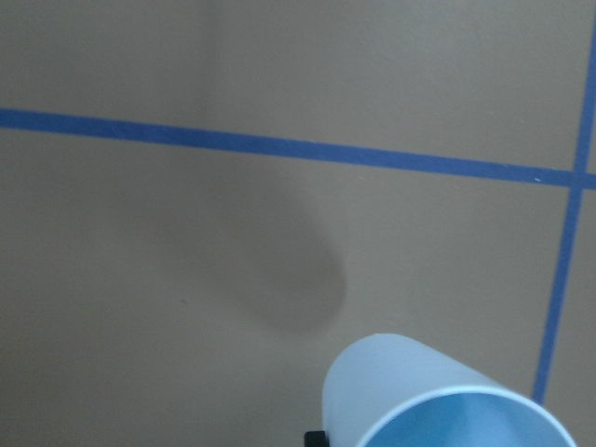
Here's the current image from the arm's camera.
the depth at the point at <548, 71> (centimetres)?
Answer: 25.7 centimetres
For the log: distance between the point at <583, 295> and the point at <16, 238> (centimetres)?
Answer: 34.0 centimetres
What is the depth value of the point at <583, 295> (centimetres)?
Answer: 28.1 centimetres
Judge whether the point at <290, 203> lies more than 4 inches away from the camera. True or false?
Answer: true
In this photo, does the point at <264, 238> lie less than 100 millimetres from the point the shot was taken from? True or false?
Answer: false
